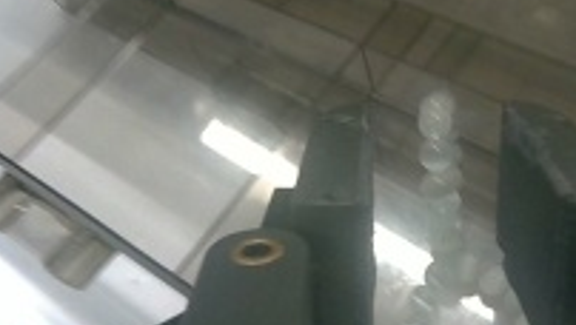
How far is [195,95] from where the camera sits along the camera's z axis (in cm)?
22.0

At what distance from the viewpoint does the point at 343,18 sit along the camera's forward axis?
14.1 centimetres

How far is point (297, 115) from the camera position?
0.20 meters

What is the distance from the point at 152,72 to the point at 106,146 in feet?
0.10

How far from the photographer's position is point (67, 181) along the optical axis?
212 millimetres

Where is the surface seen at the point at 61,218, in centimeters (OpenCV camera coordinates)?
(-4.5, 1.1, 13.4)

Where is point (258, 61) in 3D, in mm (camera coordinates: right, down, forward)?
(-8, -30, 189)

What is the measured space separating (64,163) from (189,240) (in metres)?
0.06

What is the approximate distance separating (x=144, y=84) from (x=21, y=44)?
0.195 feet

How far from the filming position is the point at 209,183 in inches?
7.82

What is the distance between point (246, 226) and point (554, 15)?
113mm

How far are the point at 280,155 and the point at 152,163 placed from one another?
0.138 ft

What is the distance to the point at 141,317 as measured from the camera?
0.585ft

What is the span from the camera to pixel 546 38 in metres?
0.10

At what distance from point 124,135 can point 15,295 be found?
58 millimetres

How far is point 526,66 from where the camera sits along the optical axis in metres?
0.11

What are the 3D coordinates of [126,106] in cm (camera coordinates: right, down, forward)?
(-5.4, -1.9, 22.5)

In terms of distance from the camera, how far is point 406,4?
0.399 ft
